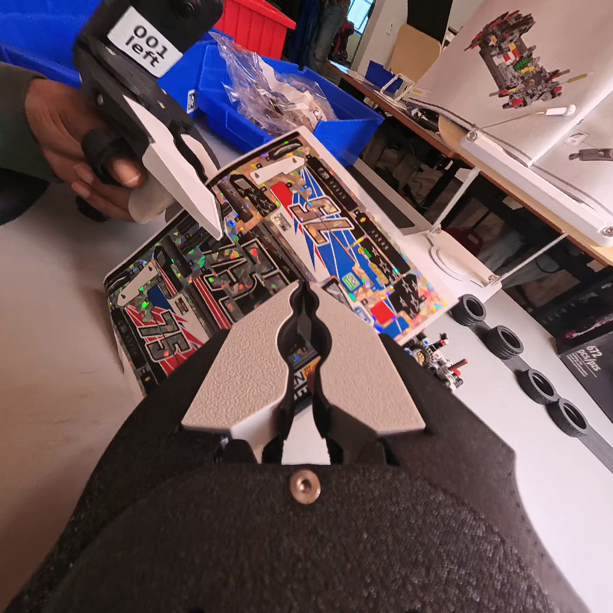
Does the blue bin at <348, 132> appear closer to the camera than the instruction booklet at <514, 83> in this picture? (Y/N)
N
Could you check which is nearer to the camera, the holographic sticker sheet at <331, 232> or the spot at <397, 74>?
That would be the holographic sticker sheet at <331, 232>.
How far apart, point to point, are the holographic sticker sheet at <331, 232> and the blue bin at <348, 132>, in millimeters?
My estimate is 372 millimeters.
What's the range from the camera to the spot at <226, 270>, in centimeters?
17.0 centimeters.
